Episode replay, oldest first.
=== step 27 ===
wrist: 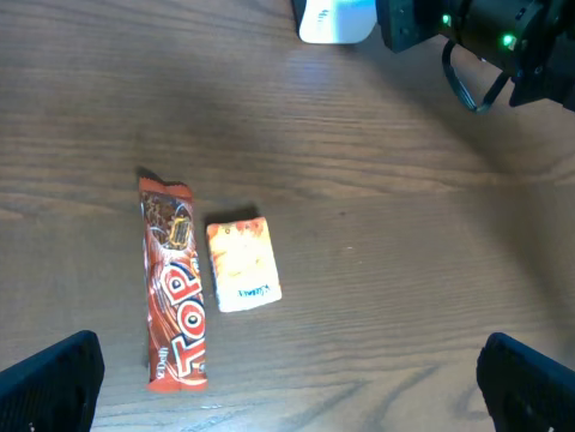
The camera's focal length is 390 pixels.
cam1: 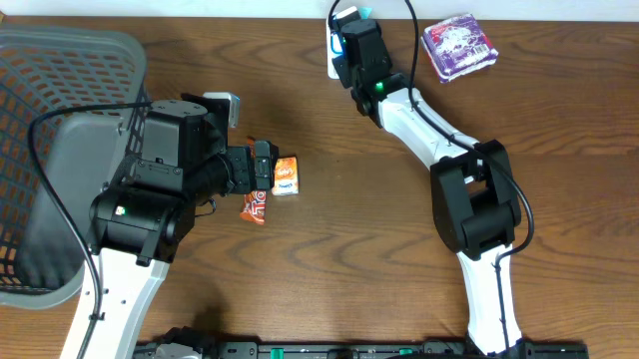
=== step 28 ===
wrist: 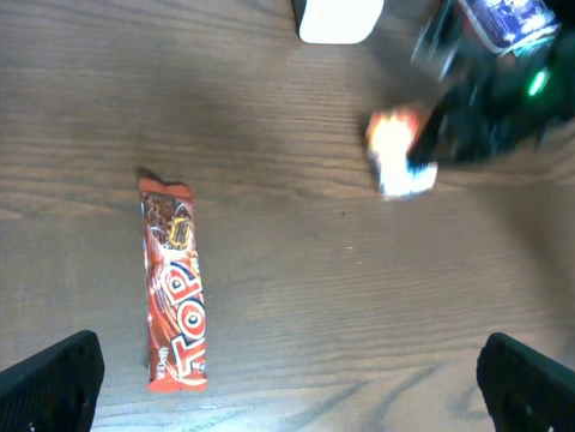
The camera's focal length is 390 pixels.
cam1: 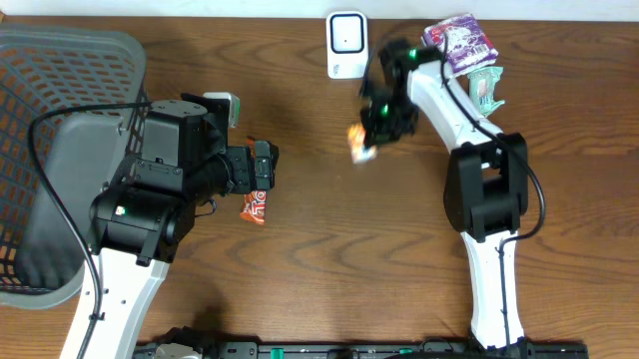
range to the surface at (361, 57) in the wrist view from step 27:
46.2 centimetres
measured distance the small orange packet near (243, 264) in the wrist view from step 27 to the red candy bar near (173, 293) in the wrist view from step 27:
6.3 centimetres
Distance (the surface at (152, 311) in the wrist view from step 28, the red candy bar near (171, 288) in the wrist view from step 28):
2.5 centimetres
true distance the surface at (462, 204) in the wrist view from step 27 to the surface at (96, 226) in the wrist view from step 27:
38.5 centimetres
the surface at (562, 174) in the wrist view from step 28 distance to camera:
50.1 centimetres
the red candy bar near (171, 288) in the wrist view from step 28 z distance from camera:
32.2 centimetres
